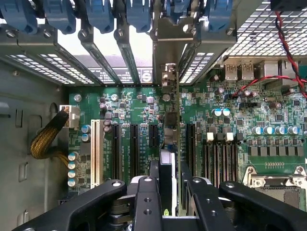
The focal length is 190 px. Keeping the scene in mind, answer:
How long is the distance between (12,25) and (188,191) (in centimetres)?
12.7

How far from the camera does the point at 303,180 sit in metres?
0.20

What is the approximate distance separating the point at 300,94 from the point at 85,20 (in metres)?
0.24

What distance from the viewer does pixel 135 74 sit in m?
0.17

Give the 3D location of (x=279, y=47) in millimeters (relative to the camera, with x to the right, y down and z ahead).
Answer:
(109, -60, 161)

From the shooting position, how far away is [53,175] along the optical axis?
19.2 centimetres

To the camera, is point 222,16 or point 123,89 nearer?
point 222,16

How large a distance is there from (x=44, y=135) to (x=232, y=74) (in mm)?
186

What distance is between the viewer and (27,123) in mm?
155

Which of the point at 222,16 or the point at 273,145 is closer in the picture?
the point at 222,16

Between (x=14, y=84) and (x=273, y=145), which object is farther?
(x=273, y=145)

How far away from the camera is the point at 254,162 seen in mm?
208

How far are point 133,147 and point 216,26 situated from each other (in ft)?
0.47

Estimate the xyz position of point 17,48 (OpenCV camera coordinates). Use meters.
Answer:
(-0.079, -0.040, 0.108)

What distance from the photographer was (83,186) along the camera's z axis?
0.20m

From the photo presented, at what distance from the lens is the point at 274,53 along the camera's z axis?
17.3cm

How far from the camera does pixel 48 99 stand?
18.6 centimetres
